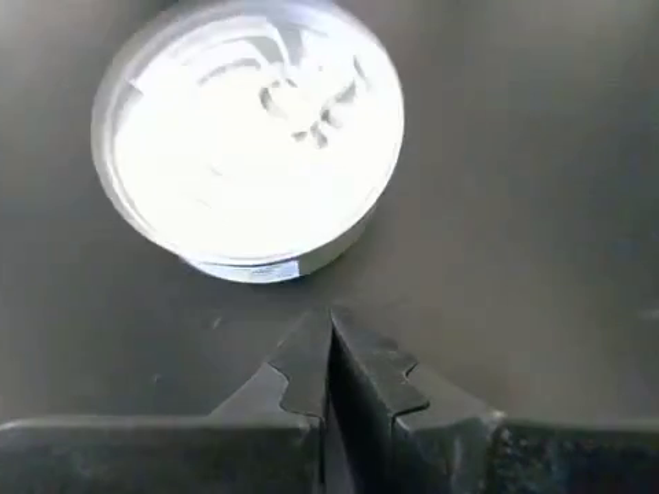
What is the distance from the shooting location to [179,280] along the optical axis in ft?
0.461

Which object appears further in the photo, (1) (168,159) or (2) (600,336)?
(2) (600,336)

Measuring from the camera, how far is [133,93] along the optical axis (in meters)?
0.117

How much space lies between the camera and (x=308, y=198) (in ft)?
0.362

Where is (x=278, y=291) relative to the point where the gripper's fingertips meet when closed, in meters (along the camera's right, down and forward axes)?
(-0.017, -0.006, 0.031)

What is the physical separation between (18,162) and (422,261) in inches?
5.70

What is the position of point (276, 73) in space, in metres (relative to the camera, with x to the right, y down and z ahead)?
(-0.014, -0.047, 0.119)

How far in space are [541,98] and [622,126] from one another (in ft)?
0.096

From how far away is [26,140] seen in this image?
0.151 metres

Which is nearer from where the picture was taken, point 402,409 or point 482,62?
point 402,409

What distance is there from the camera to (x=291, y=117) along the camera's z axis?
0.378 ft

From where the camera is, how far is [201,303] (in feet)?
0.453

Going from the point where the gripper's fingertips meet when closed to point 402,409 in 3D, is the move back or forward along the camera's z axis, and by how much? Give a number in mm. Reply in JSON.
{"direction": "back", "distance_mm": 49}

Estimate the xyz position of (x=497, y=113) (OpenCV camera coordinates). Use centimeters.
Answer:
(5.9, -4.7, 16.2)

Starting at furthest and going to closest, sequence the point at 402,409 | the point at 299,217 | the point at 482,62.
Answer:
the point at 482,62 > the point at 299,217 > the point at 402,409

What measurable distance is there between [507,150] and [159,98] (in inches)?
4.55

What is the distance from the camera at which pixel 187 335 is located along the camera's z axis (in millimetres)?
135

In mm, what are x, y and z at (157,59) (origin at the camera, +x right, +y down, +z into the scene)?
(-48, -52, 120)

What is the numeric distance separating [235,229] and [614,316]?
4.75 inches

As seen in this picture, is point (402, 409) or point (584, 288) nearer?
point (402, 409)

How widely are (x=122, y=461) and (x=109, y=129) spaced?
10.3 cm

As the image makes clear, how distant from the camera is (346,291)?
14.1 cm

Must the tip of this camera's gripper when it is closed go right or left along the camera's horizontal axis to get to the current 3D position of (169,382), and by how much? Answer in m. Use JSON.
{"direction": "left", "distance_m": 0.049}

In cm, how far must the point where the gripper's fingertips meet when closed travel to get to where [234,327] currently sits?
4.1

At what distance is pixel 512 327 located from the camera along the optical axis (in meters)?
0.143

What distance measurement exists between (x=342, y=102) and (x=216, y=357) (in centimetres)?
8.3

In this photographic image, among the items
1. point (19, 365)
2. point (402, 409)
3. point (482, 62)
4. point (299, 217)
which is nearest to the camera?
point (402, 409)
